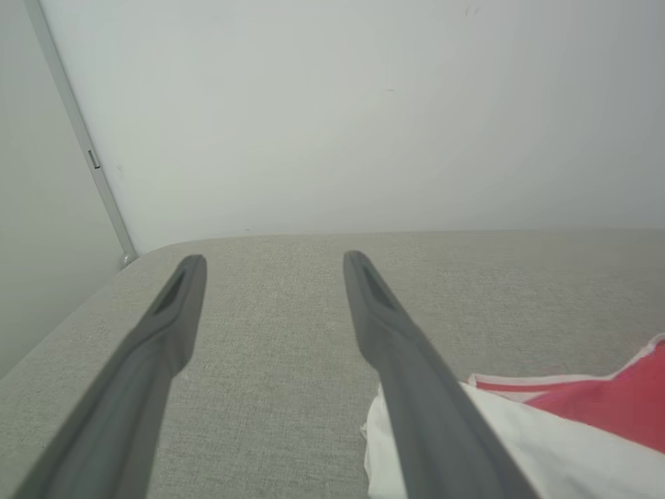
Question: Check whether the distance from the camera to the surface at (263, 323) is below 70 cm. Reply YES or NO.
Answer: YES

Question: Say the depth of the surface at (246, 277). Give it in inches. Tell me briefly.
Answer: The range from the camera to the surface at (246, 277) is 15.2 in.

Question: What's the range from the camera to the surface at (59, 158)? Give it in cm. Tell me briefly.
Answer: From where the picture was taken, the surface at (59, 158) is about 53.8 cm away.

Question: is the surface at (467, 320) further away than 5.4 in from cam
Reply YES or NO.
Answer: YES

